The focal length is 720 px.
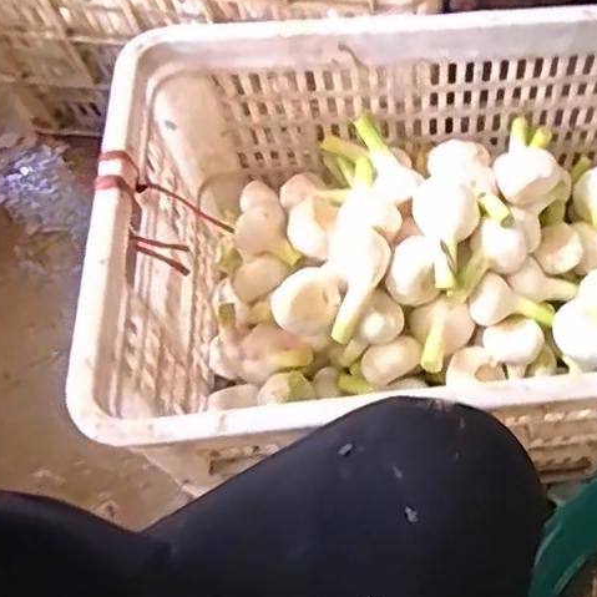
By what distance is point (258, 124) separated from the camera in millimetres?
719

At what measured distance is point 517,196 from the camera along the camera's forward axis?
66.6 cm

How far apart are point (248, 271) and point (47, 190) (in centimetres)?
34.5

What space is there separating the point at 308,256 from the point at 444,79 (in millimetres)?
214

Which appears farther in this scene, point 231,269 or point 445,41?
point 231,269

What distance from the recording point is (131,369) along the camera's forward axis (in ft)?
1.866

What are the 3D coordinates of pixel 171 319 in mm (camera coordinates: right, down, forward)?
(-103, 16, 668)

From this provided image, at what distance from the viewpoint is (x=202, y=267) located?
0.794m

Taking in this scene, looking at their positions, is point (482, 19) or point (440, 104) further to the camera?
point (440, 104)

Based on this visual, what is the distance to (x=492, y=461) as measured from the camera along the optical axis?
368mm

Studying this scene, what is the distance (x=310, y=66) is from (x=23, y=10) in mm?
340

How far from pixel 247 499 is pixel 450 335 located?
0.343m

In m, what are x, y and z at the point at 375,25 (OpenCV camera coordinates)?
(0.070, -0.239, 0.613)

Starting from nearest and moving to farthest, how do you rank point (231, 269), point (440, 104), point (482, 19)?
point (482, 19), point (440, 104), point (231, 269)

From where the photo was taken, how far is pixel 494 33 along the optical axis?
0.605 m

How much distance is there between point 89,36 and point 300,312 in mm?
408

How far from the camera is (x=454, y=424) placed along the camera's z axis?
15.01 inches

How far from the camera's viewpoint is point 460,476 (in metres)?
0.365

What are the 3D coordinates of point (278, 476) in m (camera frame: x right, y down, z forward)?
(-0.007, 0.097, 0.414)

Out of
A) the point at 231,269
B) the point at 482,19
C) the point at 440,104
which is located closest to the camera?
the point at 482,19

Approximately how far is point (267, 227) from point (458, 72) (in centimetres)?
23.6

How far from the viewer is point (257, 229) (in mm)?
715
